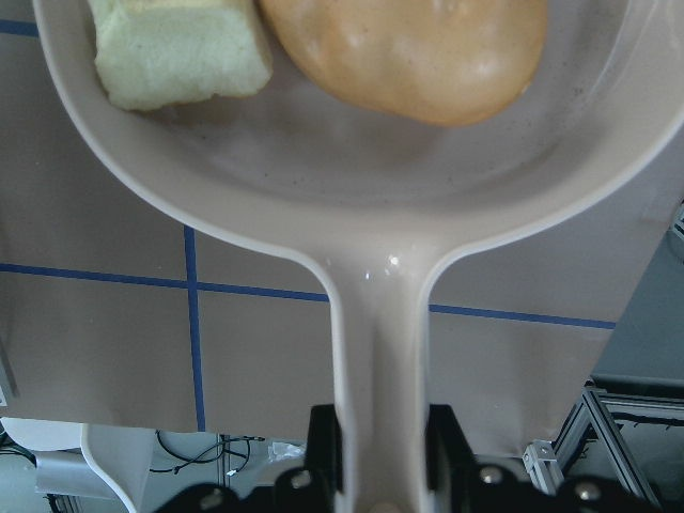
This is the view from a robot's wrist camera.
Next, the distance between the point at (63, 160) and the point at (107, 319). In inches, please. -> 7.4 inches
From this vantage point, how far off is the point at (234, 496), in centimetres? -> Roughly 10.8 centimetres from the viewpoint.
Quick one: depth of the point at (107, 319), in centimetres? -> Maybe 55.5 centimetres.
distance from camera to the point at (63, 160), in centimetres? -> It's about 45.5 centimetres away.
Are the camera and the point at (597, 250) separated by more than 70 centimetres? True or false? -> False.
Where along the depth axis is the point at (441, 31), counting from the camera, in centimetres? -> 17.7 centimetres, roughly.
